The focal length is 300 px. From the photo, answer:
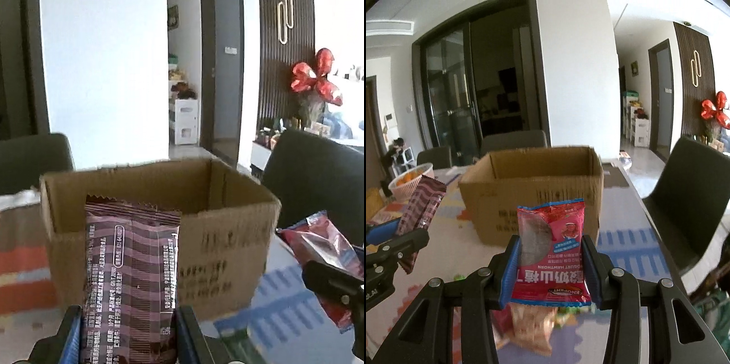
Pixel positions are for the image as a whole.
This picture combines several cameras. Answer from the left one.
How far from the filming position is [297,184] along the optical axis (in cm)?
81.3

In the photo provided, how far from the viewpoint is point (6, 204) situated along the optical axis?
573 mm

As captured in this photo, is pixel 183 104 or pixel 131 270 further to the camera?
pixel 183 104

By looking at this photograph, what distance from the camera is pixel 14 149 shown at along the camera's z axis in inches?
28.22

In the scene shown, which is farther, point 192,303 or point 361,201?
point 361,201

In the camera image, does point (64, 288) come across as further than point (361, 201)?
No

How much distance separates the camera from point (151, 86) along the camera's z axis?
1.423 metres

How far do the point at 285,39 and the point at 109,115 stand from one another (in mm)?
1857

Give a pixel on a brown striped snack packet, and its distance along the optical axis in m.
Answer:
[132,296], 0.106 m

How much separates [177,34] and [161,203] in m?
4.109

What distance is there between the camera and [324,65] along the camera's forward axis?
247.2 cm

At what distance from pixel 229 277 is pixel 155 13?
1.374m

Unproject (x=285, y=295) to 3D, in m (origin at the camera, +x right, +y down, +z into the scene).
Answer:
(0.149, 0.149, 0.371)

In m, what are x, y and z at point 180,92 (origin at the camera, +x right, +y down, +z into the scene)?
(0.006, -1.163, 3.728)

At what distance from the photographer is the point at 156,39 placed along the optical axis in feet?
4.406

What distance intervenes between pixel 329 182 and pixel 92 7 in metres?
1.205

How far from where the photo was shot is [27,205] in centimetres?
57.4

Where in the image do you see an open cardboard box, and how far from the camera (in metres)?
[232, 258], 0.290 metres

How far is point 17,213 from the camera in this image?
0.541 metres
